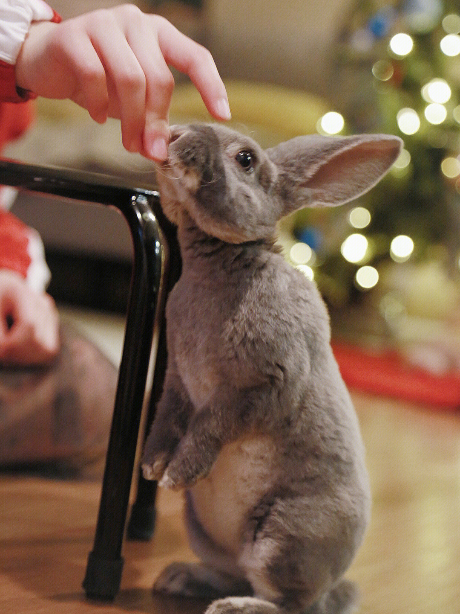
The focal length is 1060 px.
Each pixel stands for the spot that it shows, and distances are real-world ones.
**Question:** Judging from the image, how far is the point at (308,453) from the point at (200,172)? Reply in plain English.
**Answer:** That's roughly 0.199m.

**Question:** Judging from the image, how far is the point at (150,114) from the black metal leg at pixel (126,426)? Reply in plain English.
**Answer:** That's roughly 0.216m.

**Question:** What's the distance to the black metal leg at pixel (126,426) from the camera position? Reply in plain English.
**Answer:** Maybe 0.738m.

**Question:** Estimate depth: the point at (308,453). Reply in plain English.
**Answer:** That's 0.703m.

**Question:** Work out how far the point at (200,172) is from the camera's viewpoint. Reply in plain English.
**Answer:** Maybe 0.681m.

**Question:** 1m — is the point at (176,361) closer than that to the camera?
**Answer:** Yes

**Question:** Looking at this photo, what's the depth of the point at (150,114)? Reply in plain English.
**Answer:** 0.685m.

